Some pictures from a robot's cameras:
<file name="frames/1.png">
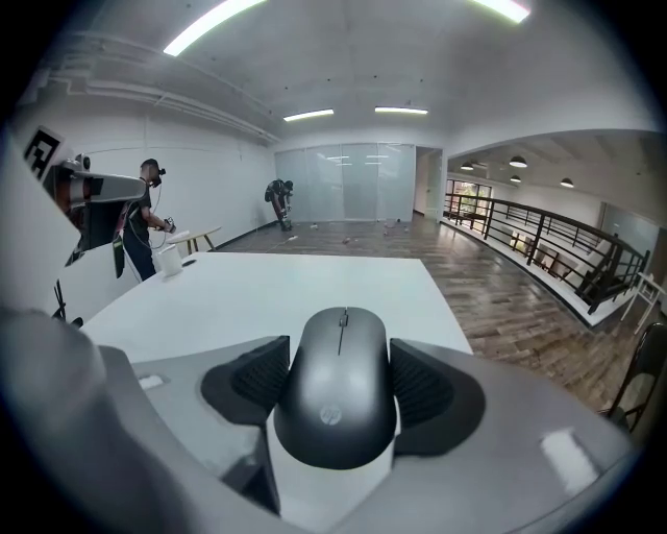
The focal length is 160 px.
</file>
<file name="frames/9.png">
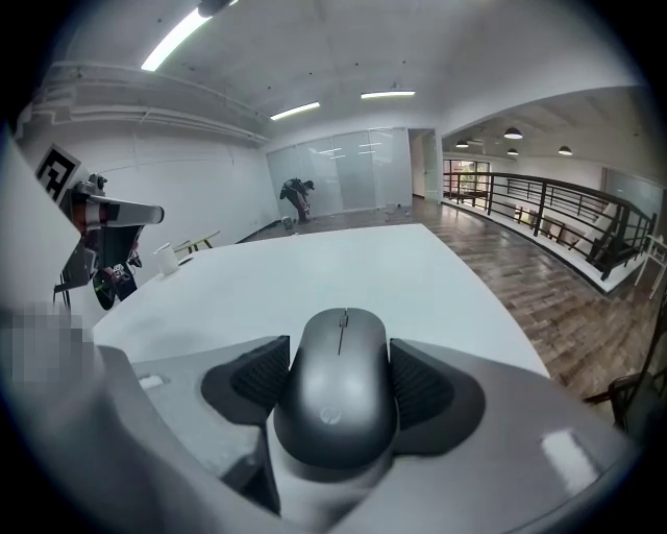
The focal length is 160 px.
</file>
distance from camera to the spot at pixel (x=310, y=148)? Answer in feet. Its depth is about 12.2 ft.
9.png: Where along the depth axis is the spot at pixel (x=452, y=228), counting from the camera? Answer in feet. Roughly 7.3 ft from the viewpoint.
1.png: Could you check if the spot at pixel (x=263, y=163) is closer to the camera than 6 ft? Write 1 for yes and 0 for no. 0
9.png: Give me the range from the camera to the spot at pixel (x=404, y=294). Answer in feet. The camera is 0.6 ft from the spot at pixel (x=404, y=294).
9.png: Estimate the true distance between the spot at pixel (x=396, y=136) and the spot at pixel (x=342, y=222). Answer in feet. Just about 9.3 ft.
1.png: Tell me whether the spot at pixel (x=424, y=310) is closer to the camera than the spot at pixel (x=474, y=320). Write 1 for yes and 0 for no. 1
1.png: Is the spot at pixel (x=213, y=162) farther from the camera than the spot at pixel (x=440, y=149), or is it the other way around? The spot at pixel (x=440, y=149) is further away.
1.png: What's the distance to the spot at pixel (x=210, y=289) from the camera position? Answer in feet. Depth: 0.9 ft.
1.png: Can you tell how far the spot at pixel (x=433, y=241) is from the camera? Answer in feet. Somewhere near 8.9 ft.
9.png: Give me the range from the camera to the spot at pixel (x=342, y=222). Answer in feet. The depth is 11.5 ft.
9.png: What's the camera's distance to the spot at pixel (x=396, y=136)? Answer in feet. I'd estimate 10.9 ft.
